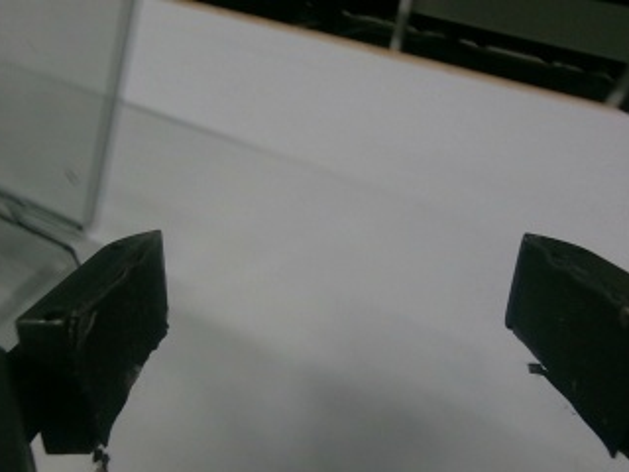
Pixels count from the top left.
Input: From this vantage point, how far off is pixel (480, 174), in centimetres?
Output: 27.5 centimetres
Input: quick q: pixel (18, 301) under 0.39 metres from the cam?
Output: yes
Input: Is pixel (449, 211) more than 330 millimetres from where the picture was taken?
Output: no
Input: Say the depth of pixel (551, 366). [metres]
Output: 0.084 metres
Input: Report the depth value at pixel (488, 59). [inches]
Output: 67.0 inches
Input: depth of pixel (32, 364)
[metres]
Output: 0.060 metres
